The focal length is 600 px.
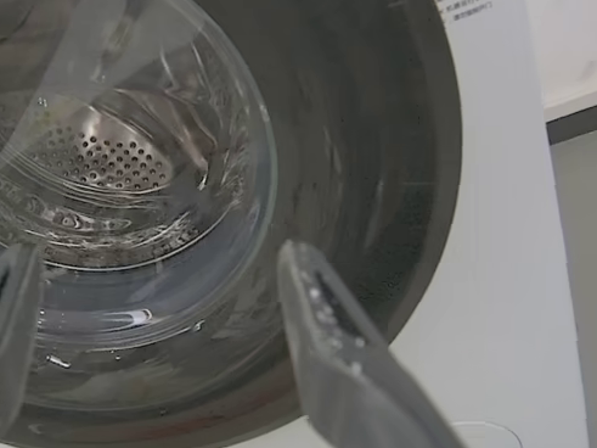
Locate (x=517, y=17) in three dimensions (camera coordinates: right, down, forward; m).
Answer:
(0.119, -0.116, 0.373)

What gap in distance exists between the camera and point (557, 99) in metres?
1.041

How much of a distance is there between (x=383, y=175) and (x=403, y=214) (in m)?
0.028

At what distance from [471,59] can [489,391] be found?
28.6cm

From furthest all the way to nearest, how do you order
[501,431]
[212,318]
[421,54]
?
[501,431] > [212,318] > [421,54]

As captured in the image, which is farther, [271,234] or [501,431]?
[501,431]

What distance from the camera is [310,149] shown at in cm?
37.3

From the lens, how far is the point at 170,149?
43.5 cm

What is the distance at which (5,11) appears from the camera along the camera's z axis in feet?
1.149

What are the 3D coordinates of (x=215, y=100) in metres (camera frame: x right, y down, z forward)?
(-0.055, -0.083, 0.398)

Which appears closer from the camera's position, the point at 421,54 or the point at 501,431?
the point at 421,54

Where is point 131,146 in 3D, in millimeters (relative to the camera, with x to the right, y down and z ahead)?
(-123, -58, 431)

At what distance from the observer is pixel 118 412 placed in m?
0.450

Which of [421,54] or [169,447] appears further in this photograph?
[169,447]

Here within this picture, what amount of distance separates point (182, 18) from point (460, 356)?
0.337m

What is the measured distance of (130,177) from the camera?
0.444 meters

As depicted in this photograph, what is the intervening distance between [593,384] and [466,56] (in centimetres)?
47.6

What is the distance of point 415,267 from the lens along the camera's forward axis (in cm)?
39.4

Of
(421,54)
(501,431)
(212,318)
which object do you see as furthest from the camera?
(501,431)

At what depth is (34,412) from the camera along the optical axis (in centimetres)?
44.7

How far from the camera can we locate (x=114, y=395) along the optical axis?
0.447 meters

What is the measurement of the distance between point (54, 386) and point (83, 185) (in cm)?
16.1

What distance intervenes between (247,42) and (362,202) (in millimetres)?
119
